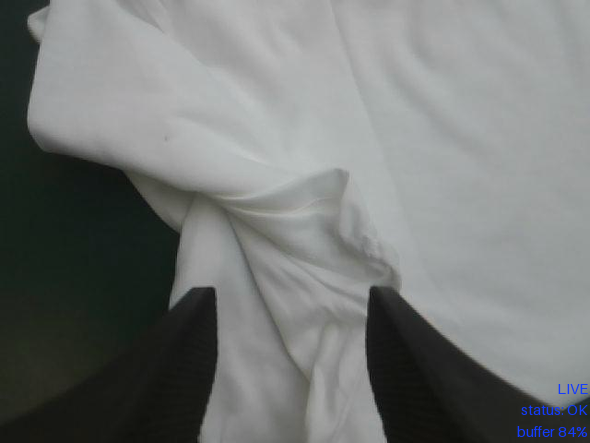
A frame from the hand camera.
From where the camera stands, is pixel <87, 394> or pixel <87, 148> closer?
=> Pixel <87, 394> is in front.
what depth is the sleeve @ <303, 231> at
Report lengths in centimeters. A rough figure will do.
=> Maybe 21 cm.
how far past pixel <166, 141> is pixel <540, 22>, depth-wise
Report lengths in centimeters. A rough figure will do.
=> About 7 cm.
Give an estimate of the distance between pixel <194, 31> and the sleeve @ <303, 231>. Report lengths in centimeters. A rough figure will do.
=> Close to 12 cm.
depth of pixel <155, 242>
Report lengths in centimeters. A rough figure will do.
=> That's 23 cm.
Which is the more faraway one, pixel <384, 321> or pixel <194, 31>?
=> That would be pixel <194, 31>.
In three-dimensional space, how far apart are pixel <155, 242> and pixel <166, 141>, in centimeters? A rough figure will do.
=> Looks like 6 cm.
